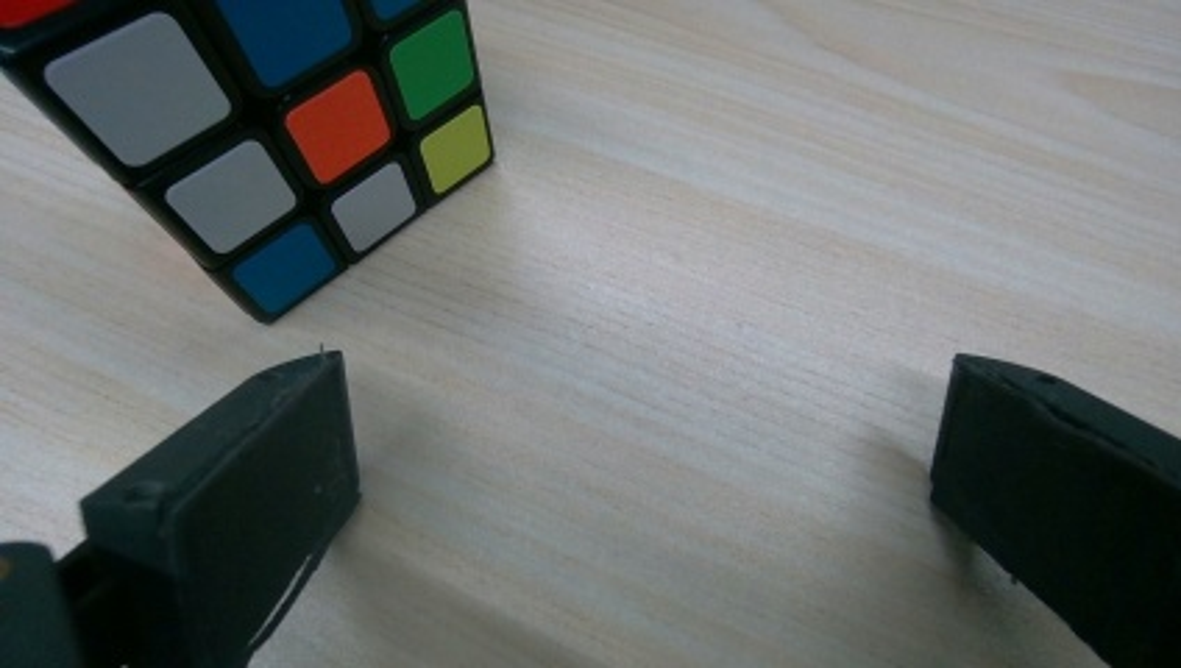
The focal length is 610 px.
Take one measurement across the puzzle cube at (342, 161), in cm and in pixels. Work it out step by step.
Physical size ≈ 6.6 cm
Edges: (98, 161), (491, 161)
Size in the image = 491 − 98 = 393 px
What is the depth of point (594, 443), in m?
0.099
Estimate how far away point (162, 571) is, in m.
0.050
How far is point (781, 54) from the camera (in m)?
0.143
